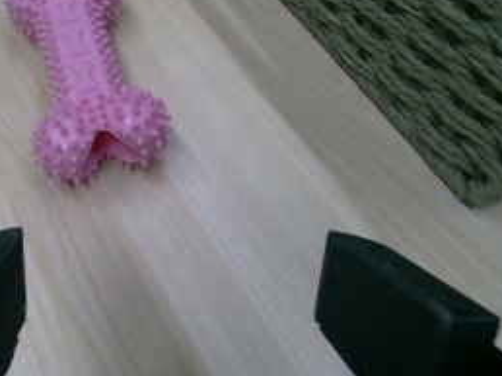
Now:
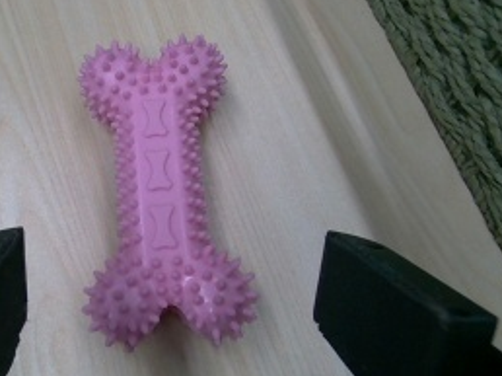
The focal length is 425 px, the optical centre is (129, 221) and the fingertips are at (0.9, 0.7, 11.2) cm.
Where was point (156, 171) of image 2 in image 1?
[74, 42]
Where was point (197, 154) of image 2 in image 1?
[105, 33]
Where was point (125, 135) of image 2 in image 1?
[46, 28]
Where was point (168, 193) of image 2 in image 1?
[86, 56]
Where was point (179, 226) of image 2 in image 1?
[99, 75]
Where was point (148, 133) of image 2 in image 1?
[64, 20]
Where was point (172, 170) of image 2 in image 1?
[86, 40]
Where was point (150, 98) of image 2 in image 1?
out of view
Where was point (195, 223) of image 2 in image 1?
[111, 73]
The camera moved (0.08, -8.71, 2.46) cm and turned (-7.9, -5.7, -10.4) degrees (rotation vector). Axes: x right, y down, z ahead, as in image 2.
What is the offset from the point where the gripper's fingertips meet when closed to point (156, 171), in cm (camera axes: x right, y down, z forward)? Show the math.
Same point in image 1: (74, 42)
Lens distortion: small
With the camera's turn undone = (74, 42) rotated by (7.9, 5.7, 10.4) degrees = (155, -34)
Disparity in y = -34 − 171 = -205 px
Pixels from centre = -34 − 221 = -255 px
Depth = (focal length × move down − pixels from centre × move ahead) ÷ disparity = (425 × (-8.71) − (-255) × 2.46) ÷ (-205) = (-3701.75 − (-627.3)) ÷ (-205) = -3074.45 ÷ (-205) = 15.0 cm
Right of the camera = (x − centre x) × depth ÷ focal length = (156 − 129) × 15.0 ÷ 425 = 1.0 cm
Down from the camera = (y − centre y) × depth ÷ focal length = (171 − 221) × 15.0 ÷ 425 = -1.8 cm
Offset = (right, down, depth) − fingertips = (1.0, -1.8, 15.0) − (0.9, 0.7, 11.2) = (0.1, -2.5, 3.8) cm
Would the fingertips close on that exact spot? no
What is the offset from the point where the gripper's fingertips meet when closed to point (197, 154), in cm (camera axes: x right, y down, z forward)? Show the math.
Same point in image 1: (105, 33)
Lens distortion: small
With the camera's turn undone = (105, 33) rotated by (7.9, 5.7, 10.4) degrees = (190, -40)
Disparity in y = -40 − 154 = -194 px
Pixels from centre = -40 − 221 = -261 px
Depth = (focal length × move down − pixels from centre × move ahead) ÷ disparity = (425 × (-8.71) − (-261) × 2.46) ÷ (-194) = (-3701.75 − (-642.06)) ÷ (-194) = -3059.69 ÷ (-194) = 15.8 cm
Right of the camera = (x − centre x) × depth ÷ focal length = (197 − 129) × 15.8 ÷ 425 = 2.5 cm
Down from the camera = (y − centre y) × depth ÷ focal length = (154 − 221) × 15.8 ÷ 425 = -2.5 cm
Offset = (right, down, depth) − fingertips = (2.5, -2.5, 15.8) − (0.9, 0.7, 11.2) = (1.6, -3.2, 4.6) cm
Would the fingertips close on that exact spot? no
